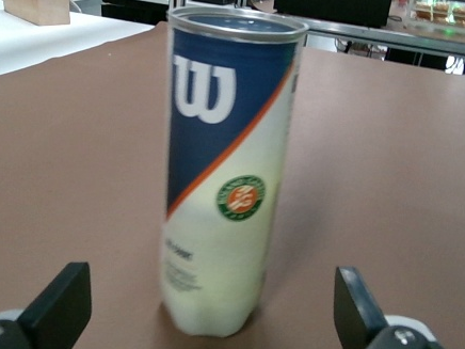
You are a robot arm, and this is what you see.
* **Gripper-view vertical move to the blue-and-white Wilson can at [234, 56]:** up
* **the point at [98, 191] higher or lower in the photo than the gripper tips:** higher
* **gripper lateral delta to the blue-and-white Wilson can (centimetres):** right by 0.8
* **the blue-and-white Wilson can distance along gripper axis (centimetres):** 4.2
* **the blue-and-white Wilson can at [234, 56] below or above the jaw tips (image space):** above
